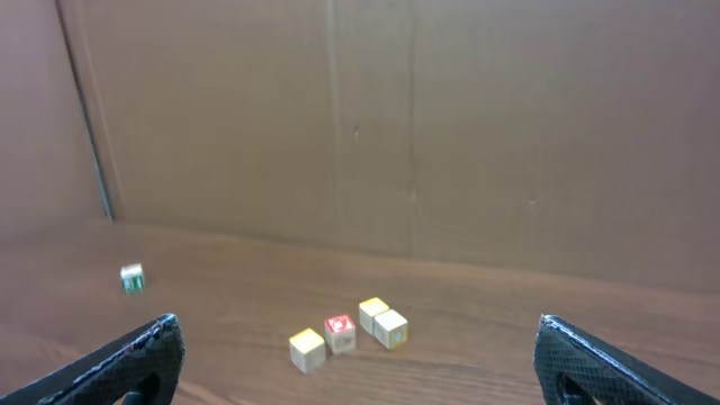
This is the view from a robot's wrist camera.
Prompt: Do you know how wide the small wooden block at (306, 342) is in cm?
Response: 4.2 centimetres

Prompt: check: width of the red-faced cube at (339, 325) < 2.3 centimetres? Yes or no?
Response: no

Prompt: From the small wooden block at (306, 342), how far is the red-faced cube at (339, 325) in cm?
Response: 4.6 centimetres

